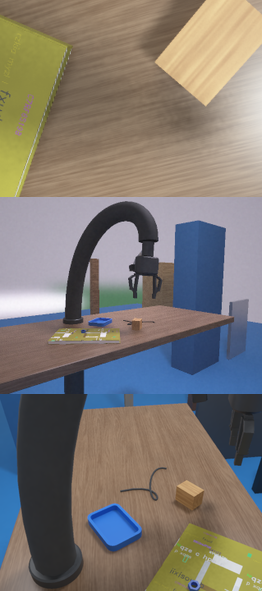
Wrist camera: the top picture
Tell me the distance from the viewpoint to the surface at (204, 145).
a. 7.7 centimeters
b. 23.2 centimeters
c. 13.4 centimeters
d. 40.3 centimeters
b
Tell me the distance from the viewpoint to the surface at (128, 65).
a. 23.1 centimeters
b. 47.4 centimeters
a
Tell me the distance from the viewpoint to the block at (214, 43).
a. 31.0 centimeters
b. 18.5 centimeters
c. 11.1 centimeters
b
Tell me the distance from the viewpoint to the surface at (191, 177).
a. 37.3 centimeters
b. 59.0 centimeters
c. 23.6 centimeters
c
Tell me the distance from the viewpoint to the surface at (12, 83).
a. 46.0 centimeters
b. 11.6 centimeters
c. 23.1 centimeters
c
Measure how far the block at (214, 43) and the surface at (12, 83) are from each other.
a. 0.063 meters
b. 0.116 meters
b
